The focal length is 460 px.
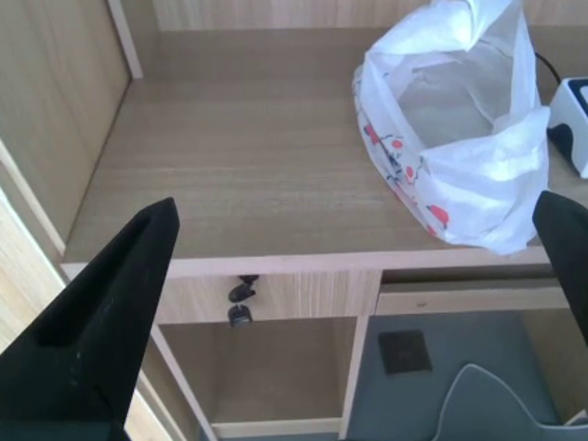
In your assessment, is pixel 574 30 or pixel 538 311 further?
pixel 538 311

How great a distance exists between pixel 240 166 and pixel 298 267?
14.2cm

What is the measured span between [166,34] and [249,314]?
45.6cm

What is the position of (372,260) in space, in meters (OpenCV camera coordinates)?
(0.076, 0.040, 0.435)

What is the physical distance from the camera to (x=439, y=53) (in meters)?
0.55

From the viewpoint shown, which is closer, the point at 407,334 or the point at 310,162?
the point at 310,162

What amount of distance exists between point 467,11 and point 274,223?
1.100 feet

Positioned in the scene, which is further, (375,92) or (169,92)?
(169,92)

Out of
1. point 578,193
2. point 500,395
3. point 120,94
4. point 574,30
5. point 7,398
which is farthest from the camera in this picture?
point 500,395

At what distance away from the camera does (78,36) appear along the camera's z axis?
0.48 meters

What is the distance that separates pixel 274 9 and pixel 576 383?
906 millimetres

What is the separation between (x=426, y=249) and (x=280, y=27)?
17.57 inches

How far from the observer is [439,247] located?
0.43m

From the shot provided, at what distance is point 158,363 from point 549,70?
2.332 feet

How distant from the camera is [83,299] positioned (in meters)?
0.09

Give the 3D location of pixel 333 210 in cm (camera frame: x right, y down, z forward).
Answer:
(4.1, -0.9, 46.9)

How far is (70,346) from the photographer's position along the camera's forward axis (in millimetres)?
85

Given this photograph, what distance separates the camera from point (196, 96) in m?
0.60

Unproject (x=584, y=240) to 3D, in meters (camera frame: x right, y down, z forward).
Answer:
(0.066, 0.005, 0.101)

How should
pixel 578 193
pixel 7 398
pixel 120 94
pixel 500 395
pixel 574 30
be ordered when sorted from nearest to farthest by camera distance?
pixel 7 398 < pixel 578 193 < pixel 120 94 < pixel 574 30 < pixel 500 395

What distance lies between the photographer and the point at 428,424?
0.96m

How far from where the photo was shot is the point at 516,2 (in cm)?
53.3

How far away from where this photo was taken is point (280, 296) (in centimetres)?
49.6
